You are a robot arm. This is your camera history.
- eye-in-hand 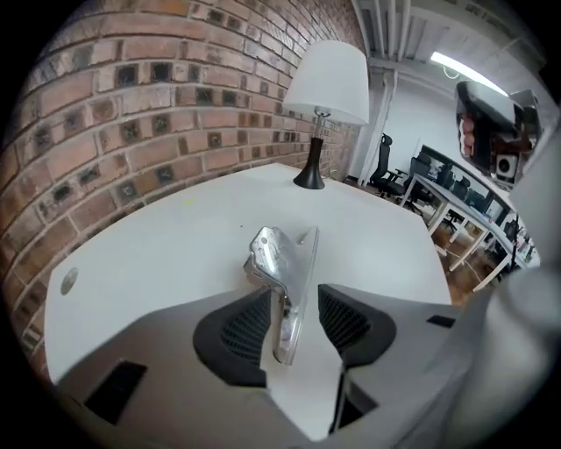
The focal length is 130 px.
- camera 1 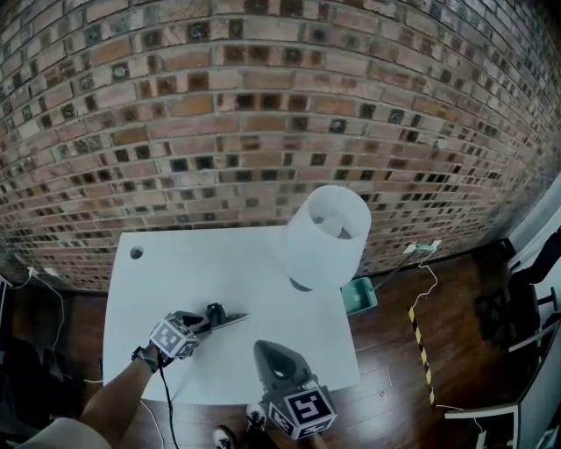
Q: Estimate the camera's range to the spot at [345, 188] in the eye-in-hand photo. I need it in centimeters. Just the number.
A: 39.8
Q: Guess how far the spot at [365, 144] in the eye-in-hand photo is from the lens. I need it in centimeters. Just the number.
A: 223.1
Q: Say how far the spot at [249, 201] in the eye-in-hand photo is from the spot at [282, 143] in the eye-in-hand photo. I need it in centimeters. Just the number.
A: 41.8
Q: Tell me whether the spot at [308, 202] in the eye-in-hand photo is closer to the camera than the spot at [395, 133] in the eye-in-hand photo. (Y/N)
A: Y
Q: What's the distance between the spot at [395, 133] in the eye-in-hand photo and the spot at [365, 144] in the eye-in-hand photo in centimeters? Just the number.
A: 64.3
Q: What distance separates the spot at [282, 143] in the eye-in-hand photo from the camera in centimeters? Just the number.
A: 55.1
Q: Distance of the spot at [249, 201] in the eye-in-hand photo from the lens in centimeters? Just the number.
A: 27.4
